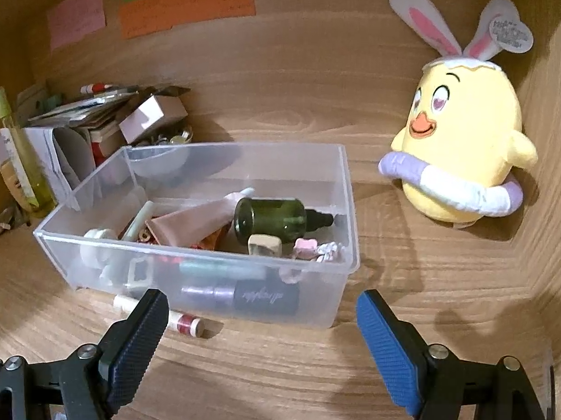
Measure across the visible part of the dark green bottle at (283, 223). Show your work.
Physical size ≈ 3.6 cm
Opposite edges: (283, 241), (284, 199)
Apparent size = √((284 − 283)² + (241 − 199)²) = 42 px
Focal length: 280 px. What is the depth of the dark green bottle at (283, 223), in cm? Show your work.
Distance from the camera = focal length × physical size / apparent size = 280 × 3.6 / 42 = 24.0 cm
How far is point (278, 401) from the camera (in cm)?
15.5
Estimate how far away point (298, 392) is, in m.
0.16
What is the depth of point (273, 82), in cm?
34.5
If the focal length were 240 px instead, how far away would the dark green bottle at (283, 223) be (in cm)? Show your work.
Distance from the camera = focal length × physical size / apparent size = 240 × 3.6 / 42 = 20.6 cm
